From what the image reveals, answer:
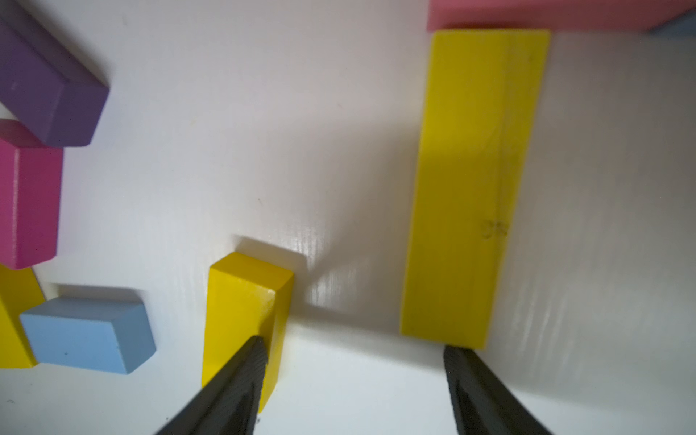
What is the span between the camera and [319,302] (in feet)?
0.350

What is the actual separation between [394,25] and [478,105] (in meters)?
0.036

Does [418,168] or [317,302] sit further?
[317,302]

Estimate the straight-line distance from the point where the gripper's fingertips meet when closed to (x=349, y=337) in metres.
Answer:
0.012

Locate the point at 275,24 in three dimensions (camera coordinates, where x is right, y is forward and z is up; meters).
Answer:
(-0.025, 0.084, 0.062)

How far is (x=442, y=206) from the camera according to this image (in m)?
0.078

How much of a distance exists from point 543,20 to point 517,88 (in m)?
0.020

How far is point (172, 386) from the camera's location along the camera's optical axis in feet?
0.431

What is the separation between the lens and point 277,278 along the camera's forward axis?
0.322ft

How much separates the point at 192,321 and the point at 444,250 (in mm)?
122

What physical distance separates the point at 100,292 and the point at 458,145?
17.9 centimetres

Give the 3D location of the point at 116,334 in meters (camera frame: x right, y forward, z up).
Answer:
(-0.108, 0.113, -0.051)

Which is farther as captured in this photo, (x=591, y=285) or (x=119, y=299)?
(x=119, y=299)

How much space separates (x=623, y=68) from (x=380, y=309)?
107 mm

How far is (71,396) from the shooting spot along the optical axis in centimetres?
14.5

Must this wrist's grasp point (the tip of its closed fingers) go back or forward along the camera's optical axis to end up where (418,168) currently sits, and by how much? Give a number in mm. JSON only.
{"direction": "back", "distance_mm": 19}

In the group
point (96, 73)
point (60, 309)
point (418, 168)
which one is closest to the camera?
point (418, 168)

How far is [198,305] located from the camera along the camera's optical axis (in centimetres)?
11.8

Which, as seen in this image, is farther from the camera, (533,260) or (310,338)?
(310,338)

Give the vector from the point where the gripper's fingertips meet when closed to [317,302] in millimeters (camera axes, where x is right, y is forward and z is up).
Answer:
(-14, 12, 15)

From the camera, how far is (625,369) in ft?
0.297

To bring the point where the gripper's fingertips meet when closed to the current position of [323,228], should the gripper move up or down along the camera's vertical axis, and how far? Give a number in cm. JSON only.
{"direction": "up", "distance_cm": 4.6}

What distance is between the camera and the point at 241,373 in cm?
8.1

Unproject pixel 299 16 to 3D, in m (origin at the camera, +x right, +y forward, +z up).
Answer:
(-0.017, 0.082, 0.062)

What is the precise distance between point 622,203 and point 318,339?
0.400ft

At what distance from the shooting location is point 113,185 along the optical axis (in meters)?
0.110

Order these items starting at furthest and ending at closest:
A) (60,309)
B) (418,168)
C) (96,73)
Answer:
(60,309)
(96,73)
(418,168)
